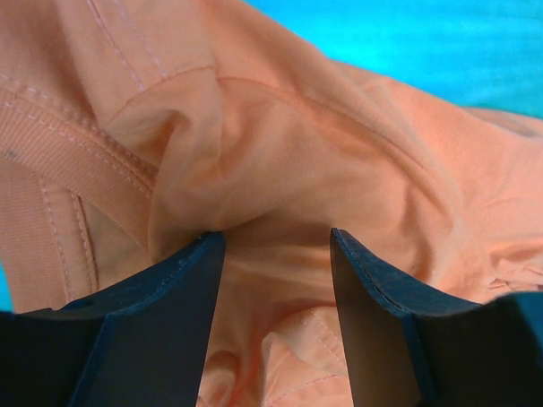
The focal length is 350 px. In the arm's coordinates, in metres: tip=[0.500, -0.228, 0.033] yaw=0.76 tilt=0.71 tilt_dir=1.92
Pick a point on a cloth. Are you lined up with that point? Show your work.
Cloth: pixel (168, 116)
Where the gripper would land, going straight down: (275, 235)
Error right in the image: about -0.039 m
Error up in the image: about 0.051 m
Image right, in the arm's axes = (cos(yaw), sin(yaw)) = (cos(0.76), sin(0.76)) = (0.725, 0.689)
Image up, in the arm's axes = (-sin(yaw), cos(yaw)) = (-0.689, 0.725)
Move = error right * image right + error up * image up = -0.039 * (0.725, 0.689) + 0.051 * (-0.689, 0.725) = (-0.063, 0.010) m
Goal = tip + move = (0.500, -0.228) + (-0.063, 0.010) = (0.437, -0.218) m
Distance to move = sqrt((-0.063)^2 + 0.010^2) = 0.064 m
Lined up (within 0.02 m)? 0.064 >= 0.02, so no
